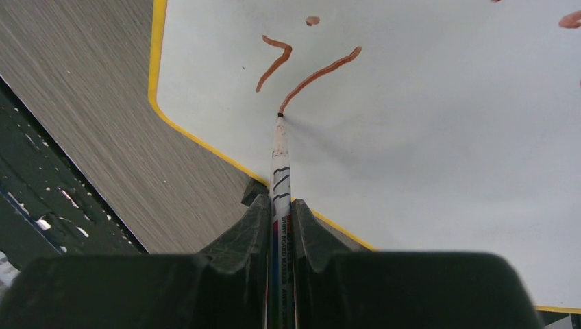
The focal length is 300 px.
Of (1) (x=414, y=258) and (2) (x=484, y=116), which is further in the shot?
(2) (x=484, y=116)

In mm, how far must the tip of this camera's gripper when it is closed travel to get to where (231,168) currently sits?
132

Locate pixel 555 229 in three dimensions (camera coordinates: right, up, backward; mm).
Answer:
(148, -34, -161)

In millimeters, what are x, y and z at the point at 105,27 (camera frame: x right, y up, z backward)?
(-141, 110, -228)

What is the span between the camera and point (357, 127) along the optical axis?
6.12 inches

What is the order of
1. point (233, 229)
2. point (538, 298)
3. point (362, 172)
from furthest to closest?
point (538, 298)
point (362, 172)
point (233, 229)

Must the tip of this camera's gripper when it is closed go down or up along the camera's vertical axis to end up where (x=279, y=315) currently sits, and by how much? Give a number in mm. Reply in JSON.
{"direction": "down", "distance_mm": 31}

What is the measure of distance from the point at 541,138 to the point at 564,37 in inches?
1.80

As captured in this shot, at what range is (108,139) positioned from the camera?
0.833 ft

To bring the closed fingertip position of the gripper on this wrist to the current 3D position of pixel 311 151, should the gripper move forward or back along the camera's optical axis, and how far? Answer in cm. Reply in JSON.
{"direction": "forward", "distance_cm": 4.0}

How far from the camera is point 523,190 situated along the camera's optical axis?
0.147m

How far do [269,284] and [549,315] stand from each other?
0.401m

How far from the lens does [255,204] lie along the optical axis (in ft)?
0.426

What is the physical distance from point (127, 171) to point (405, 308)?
0.281m

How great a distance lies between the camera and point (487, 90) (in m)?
0.112

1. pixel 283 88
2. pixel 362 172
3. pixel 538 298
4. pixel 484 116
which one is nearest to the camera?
pixel 484 116

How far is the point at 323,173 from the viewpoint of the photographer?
0.207m

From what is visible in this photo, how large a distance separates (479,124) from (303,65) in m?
0.080

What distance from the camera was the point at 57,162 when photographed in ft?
0.838

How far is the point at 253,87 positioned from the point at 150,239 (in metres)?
0.204

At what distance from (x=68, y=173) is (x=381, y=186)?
0.866ft

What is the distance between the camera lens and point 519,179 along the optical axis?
0.142m

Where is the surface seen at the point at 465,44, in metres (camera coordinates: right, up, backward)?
(0.062, 0.043, -0.101)

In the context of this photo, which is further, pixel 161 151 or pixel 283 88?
pixel 161 151

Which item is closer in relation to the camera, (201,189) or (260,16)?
(260,16)

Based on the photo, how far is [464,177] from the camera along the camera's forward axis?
156 millimetres

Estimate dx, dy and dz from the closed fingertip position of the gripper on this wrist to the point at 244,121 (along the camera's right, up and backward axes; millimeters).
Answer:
(-24, 48, -41)
